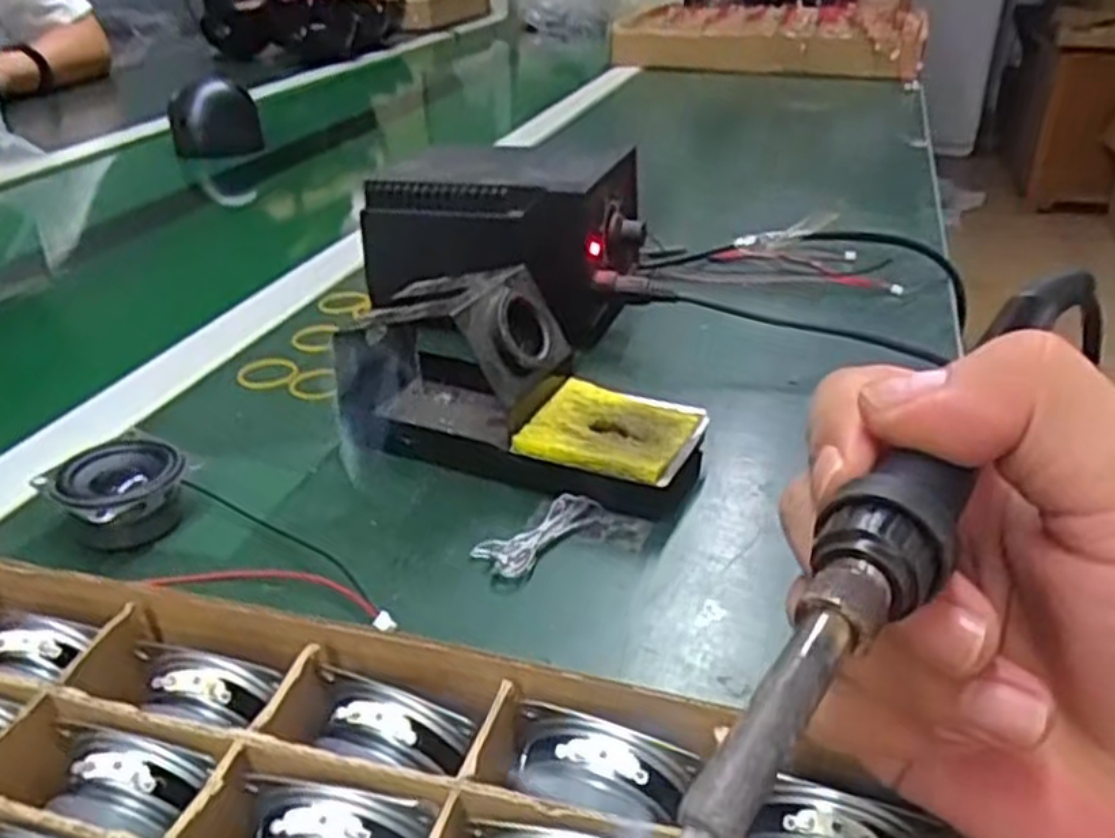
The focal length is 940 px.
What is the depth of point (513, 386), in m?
0.390
